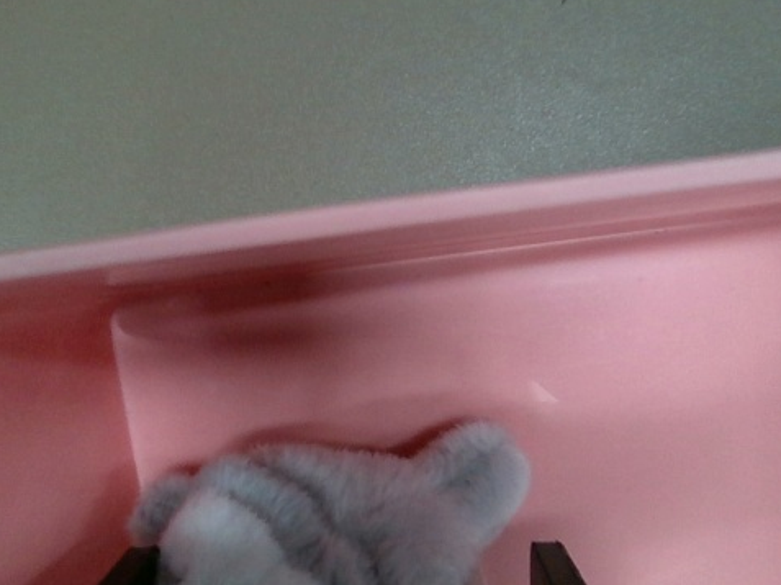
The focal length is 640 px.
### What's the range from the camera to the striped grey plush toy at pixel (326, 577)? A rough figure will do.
roughly 15 cm

